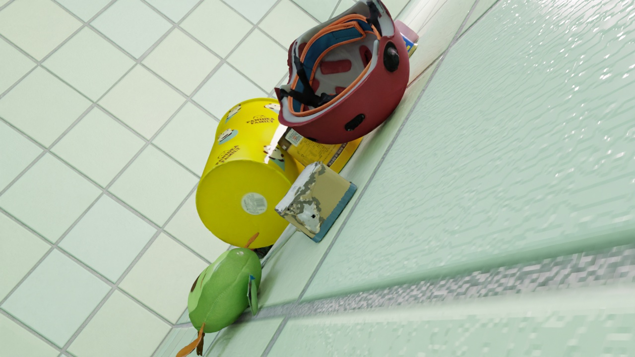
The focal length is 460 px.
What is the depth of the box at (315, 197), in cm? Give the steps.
Endpoints: (336, 172), (295, 227)
Actual size ≈ 9.2 cm
Apparent size = √((336 - 295)² + (227 - 172)²) = 69 px
Distance from the camera = focal length × actual size / apparent size = 460 × 9.2 / 69 = 61.3 cm
